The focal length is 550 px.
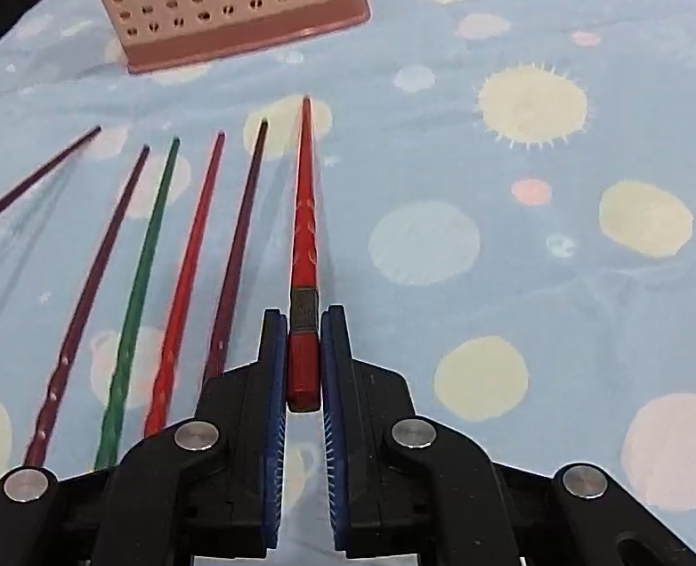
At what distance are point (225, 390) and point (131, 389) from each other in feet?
0.49

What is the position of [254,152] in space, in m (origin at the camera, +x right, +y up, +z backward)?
(-0.052, 0.071, -0.294)

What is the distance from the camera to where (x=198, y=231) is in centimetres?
26.8

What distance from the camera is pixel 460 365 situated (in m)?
0.21

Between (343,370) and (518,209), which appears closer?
(343,370)

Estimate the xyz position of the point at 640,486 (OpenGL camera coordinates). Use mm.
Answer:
(104, -76, -169)

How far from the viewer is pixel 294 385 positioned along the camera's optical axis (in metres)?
0.12

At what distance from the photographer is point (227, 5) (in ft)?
1.09

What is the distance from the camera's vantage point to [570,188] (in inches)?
9.67

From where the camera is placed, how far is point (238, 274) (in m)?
0.25

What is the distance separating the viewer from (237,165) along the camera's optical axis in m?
0.29

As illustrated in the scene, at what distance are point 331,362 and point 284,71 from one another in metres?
0.27

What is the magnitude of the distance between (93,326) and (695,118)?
1.104 ft

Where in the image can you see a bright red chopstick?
(303, 200)

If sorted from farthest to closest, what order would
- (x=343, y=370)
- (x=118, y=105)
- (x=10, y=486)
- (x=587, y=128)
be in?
(x=118, y=105) > (x=587, y=128) > (x=343, y=370) > (x=10, y=486)

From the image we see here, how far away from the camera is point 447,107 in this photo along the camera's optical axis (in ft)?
0.95

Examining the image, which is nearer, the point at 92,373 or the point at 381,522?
the point at 381,522

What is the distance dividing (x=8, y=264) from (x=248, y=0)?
0.23 m
